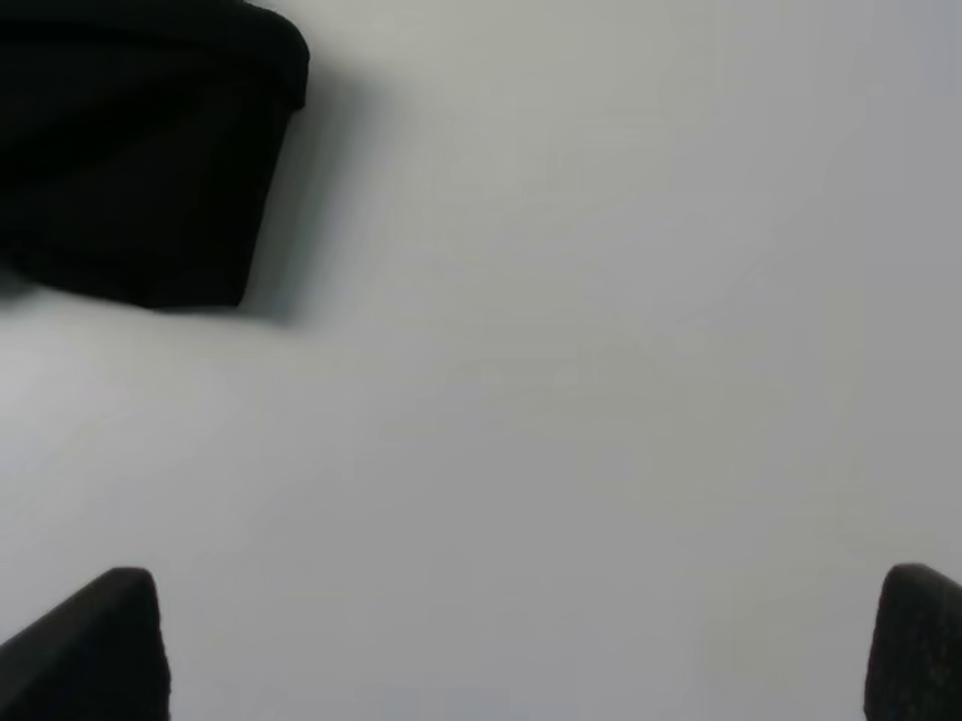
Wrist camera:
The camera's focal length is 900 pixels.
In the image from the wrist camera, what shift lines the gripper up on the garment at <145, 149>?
Left 14.8 cm and up 1.0 cm.

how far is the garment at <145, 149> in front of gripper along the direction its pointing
30.4 cm.

